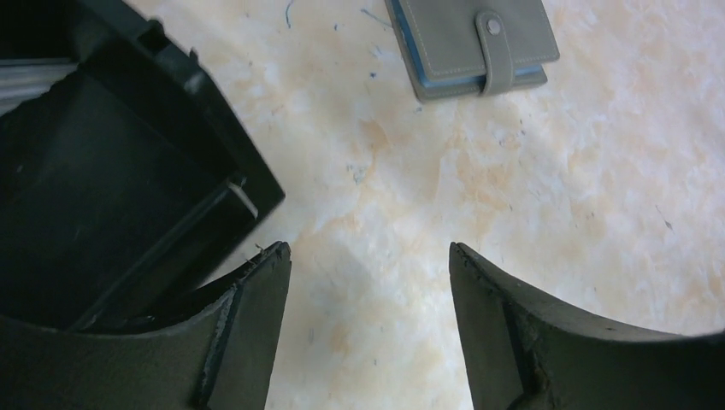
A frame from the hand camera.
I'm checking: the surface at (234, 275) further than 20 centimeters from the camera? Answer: no
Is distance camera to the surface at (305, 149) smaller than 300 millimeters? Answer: yes
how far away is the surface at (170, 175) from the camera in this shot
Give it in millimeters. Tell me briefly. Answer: The surface at (170, 175) has a depth from the camera of 173 millimeters.
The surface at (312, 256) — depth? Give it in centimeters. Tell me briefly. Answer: Along the camera's viewing axis, the surface at (312, 256) is 18.8 centimeters out.
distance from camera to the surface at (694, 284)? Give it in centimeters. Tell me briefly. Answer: Relative to the camera, the surface at (694, 284) sits at a depth of 27.4 centimeters.
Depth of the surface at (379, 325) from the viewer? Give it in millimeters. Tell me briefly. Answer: The estimated depth of the surface at (379, 325) from the camera is 193 millimeters.
